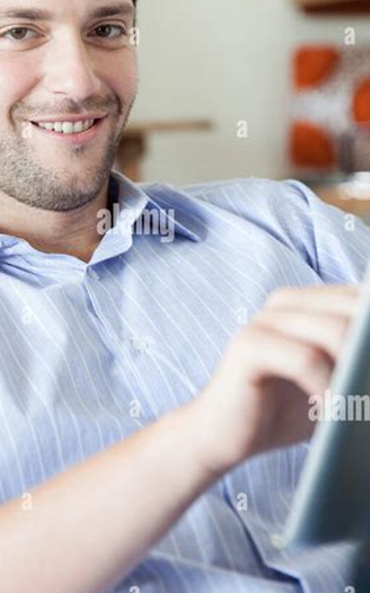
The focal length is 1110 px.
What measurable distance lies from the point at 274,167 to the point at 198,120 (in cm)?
28

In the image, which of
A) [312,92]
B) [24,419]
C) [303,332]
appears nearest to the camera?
[303,332]

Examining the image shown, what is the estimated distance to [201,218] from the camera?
3.38ft

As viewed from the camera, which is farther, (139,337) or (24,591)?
(139,337)

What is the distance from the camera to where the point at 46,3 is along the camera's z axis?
0.91 m

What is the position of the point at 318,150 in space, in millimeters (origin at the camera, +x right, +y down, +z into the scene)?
(349, -384, 2915)

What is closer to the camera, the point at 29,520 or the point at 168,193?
the point at 29,520

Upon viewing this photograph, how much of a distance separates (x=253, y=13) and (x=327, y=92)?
11.2 inches

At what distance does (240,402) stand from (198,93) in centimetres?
237

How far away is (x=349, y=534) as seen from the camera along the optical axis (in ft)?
1.68

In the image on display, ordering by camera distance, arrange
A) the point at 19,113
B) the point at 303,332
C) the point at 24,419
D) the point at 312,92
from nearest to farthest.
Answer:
the point at 303,332 → the point at 24,419 → the point at 19,113 → the point at 312,92

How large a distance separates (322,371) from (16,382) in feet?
1.13

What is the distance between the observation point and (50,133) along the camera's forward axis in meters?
0.96

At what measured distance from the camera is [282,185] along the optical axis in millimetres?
1096

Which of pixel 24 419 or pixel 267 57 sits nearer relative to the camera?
pixel 24 419

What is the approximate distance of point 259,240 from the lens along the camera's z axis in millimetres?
987

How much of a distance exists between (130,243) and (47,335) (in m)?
0.13

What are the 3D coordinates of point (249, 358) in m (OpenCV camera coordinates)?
(0.03, 0.03, 0.54)

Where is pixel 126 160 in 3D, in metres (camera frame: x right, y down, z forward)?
(-0.13, -0.31, 2.49)

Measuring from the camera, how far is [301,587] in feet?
2.49

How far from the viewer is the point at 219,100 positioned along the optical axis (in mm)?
2891

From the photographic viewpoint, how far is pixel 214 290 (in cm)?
94

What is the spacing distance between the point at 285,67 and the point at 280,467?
7.49 feet
